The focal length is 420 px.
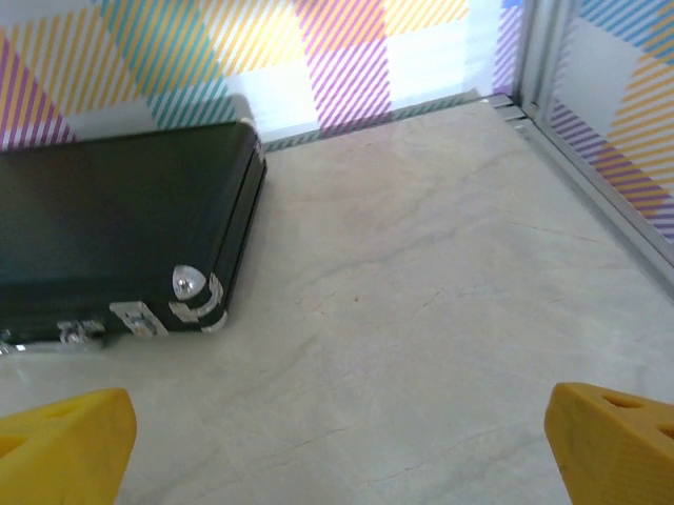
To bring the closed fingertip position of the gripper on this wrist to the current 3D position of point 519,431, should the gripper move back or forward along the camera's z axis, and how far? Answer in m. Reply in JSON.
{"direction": "forward", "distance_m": 0.147}

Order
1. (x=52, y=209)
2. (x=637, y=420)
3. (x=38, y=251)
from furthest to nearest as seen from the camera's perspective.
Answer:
(x=52, y=209), (x=38, y=251), (x=637, y=420)

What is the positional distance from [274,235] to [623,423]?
1.078 ft

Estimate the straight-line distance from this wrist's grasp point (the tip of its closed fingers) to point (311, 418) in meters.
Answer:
0.18

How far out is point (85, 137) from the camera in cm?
44.8

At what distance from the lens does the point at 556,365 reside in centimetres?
26.1

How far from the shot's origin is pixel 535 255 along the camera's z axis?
32.0 centimetres

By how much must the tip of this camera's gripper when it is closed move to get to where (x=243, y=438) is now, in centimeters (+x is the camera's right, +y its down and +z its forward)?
(-5.8, 8.2, 16.9)

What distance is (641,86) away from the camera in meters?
0.36

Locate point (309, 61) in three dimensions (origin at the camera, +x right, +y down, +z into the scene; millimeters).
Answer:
(-24, -204, 436)

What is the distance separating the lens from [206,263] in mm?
281

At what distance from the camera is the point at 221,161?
0.34m

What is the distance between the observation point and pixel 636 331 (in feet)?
0.88

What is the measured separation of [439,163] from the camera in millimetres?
409

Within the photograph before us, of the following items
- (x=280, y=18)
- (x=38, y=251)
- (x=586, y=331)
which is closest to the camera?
(x=586, y=331)

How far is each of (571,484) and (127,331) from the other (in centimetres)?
29.5

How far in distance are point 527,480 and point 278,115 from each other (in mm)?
410

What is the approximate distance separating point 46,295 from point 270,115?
0.964ft

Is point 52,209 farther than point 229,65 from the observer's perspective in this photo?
No

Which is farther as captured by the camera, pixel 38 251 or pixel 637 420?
pixel 38 251

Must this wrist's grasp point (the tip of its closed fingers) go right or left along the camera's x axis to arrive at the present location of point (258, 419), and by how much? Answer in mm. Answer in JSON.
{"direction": "left", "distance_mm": 49}

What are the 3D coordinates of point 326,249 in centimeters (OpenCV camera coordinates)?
(-0.4, -0.4, 35.7)

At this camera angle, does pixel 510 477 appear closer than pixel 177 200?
Yes

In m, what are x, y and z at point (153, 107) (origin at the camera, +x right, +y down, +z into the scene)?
(-0.191, -0.156, 0.438)

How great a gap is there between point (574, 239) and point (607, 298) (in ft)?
0.19

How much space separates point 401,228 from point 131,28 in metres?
0.31

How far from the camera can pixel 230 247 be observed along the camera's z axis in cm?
31.9
